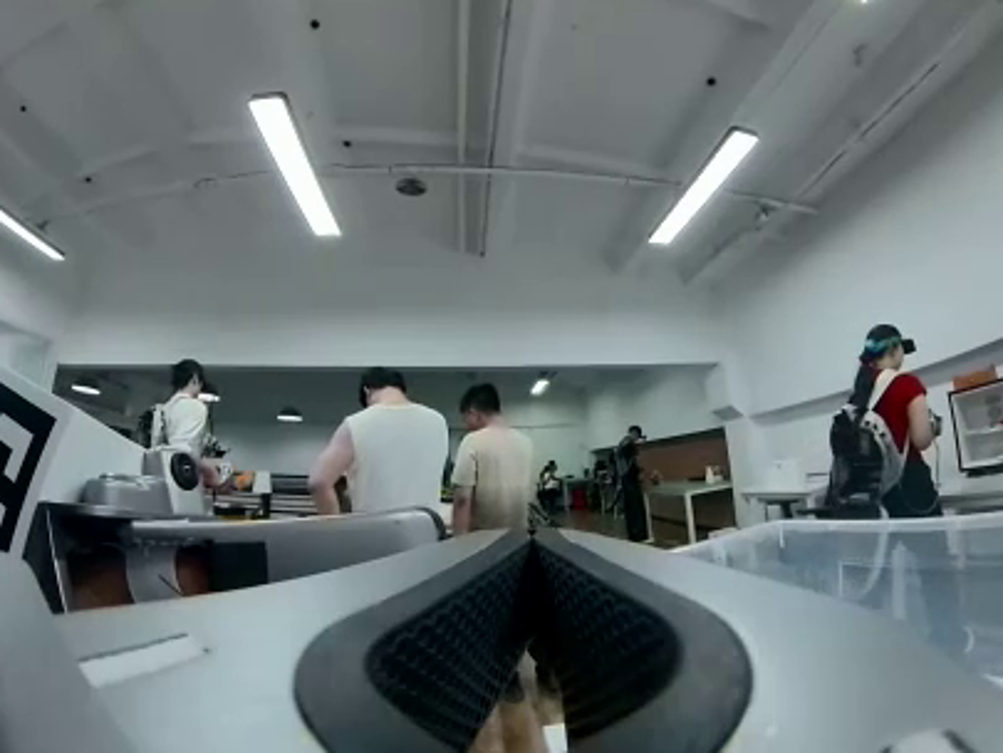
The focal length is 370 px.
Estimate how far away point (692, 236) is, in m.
3.597
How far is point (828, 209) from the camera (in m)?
2.493
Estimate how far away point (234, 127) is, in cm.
207.0
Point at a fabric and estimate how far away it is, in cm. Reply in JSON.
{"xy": [399, 444], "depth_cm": 130.4}
